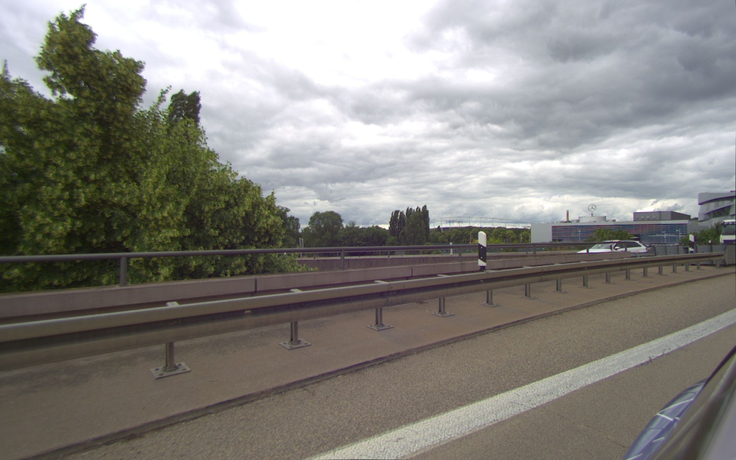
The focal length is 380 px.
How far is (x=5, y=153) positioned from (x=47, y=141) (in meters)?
0.84

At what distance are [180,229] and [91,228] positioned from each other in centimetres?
147

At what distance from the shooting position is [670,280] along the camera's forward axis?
10675 mm

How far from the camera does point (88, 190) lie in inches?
256

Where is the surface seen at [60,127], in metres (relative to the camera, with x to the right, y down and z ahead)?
(-5.37, -1.68, 6.75)

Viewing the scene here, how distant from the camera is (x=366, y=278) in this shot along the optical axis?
626cm

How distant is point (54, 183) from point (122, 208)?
1.12 m

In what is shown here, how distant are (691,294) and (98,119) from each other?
13076 millimetres

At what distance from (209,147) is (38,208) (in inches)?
122

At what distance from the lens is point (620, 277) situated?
10.9m

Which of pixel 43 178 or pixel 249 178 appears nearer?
pixel 43 178

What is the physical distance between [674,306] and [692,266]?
29.8 ft

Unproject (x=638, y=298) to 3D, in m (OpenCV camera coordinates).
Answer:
(5.89, 1.49, 8.13)

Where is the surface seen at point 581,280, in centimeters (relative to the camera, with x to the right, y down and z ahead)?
(582, 140, 1013)

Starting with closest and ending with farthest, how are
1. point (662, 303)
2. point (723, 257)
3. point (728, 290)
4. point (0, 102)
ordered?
point (0, 102) → point (662, 303) → point (728, 290) → point (723, 257)

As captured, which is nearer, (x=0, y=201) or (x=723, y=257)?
(x=0, y=201)

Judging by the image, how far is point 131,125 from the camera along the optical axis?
790 cm

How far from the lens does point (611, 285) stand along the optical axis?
9.41 m

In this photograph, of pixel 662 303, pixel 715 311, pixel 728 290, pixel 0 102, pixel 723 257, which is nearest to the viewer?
pixel 0 102

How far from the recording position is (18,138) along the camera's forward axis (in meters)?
6.49

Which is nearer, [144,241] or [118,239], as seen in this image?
[144,241]

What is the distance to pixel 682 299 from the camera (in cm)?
810

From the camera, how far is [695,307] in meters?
7.27
